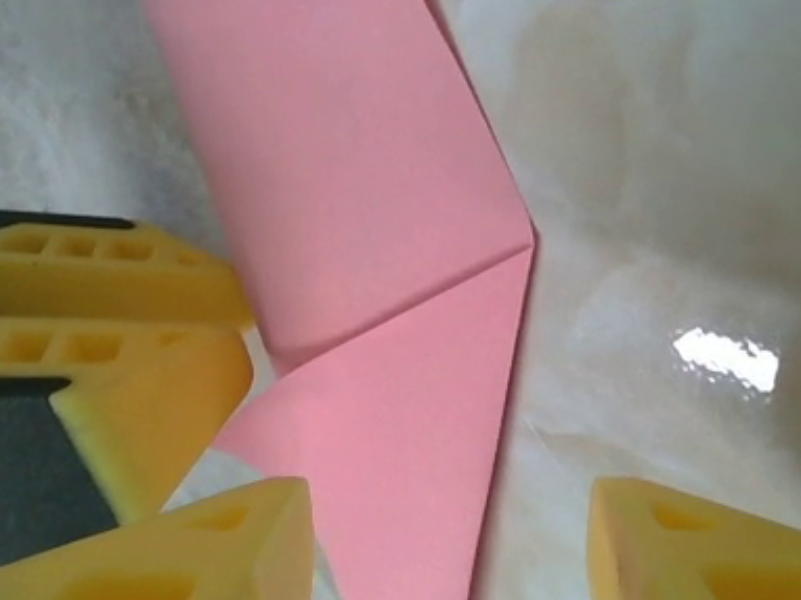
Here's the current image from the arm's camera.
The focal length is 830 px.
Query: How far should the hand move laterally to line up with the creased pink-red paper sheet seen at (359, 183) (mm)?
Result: Left by 16 mm
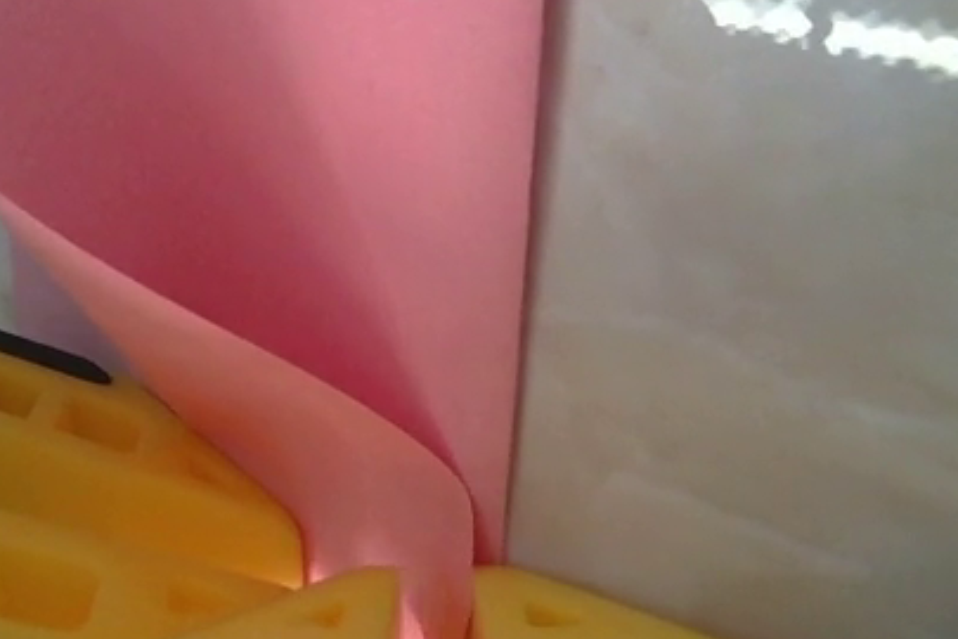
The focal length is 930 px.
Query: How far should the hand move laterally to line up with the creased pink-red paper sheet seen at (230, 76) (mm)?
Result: Left by 20 mm
